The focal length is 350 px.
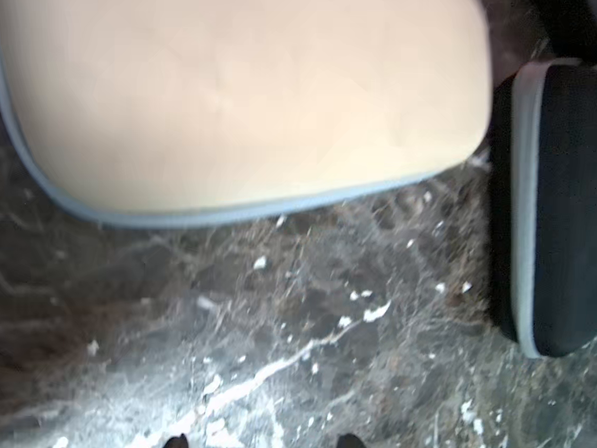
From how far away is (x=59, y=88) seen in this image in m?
0.075

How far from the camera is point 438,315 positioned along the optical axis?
23.2 centimetres

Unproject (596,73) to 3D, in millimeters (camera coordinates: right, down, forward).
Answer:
(179, -84, 246)

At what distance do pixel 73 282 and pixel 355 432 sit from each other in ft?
0.522

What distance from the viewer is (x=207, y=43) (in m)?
0.093

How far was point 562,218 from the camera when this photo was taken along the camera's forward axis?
23.5 centimetres

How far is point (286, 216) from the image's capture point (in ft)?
0.528

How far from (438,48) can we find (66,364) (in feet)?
0.561

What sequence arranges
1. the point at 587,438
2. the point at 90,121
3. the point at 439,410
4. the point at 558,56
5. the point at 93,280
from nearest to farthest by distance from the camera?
the point at 90,121, the point at 93,280, the point at 439,410, the point at 558,56, the point at 587,438

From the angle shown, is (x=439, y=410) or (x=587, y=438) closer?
(x=439, y=410)

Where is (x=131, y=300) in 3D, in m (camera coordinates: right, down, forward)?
(-0.061, 0.026, 0.120)

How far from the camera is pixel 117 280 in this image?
117 mm

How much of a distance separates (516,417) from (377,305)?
0.652 feet

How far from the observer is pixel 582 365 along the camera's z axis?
0.379 m

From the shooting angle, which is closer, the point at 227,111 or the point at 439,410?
the point at 227,111

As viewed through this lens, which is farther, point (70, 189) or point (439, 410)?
point (439, 410)

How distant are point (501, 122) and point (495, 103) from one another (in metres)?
0.014

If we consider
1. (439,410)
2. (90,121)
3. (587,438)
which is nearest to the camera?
(90,121)

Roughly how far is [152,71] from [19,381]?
98mm

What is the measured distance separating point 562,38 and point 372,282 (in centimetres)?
24.5

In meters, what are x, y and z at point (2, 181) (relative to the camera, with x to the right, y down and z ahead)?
(-0.089, -0.012, 0.098)

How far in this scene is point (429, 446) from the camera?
230mm

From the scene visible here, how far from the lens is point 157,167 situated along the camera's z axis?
90mm
